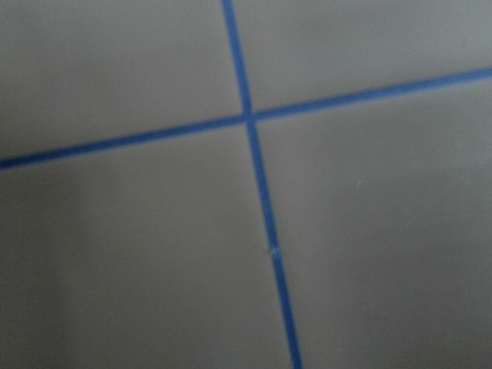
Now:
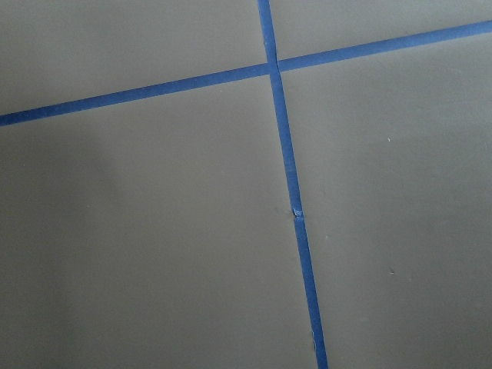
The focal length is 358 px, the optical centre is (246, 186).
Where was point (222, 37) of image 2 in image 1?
[201, 90]
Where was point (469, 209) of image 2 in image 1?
[436, 247]
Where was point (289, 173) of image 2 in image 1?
[266, 214]
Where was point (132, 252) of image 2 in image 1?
[121, 288]
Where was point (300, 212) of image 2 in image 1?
[277, 249]
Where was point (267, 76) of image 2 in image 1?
[243, 126]
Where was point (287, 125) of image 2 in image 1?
[263, 170]
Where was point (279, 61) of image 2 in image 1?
[253, 113]
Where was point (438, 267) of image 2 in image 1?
[408, 302]
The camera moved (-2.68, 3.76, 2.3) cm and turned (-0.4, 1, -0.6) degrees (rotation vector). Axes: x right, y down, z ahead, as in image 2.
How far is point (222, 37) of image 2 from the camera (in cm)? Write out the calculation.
Same point in image 1: (201, 90)
Lens distortion: small
Corrected for the turn = (201, 90) rotated by (0.4, -1, 0.6) degrees = (196, 87)
Parallax in y = 87 - 37 = 50 px
Pixels from centre = 87 - 186 = -99 px
Depth = (focal length * move down - pixels from centre * move ahead) / parallax = (358 * 3.76 - (-99) * 2.3) / 50 = (1346.08 - (-227.7)) / 50 = 1573.78 / 50 = 31.5 cm
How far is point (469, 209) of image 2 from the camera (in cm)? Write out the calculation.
Same point in image 1: (436, 247)
Lens distortion: small
Corrected for the turn = (436, 247) rotated by (0.4, -1, 0.6) degrees = (427, 246)
Parallax in x = 427 - 469 = -42 px
Pixels from centre = 427 - 246 = 181 px
Depth = (focal length * move right - pixels from centre * move ahead) / parallax = (358 * (-2.68) - 181 * 2.3) / (-42) = (-959.44 - 416.3) / (-42) = -1375.74 / (-42) = 32.8 cm
